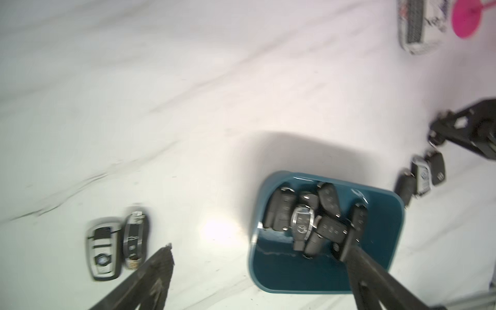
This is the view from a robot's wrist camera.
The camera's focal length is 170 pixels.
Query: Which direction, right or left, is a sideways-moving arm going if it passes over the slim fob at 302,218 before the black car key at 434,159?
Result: right
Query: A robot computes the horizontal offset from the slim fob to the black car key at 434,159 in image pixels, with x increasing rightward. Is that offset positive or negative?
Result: positive
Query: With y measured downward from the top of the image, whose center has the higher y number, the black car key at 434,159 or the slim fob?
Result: the slim fob
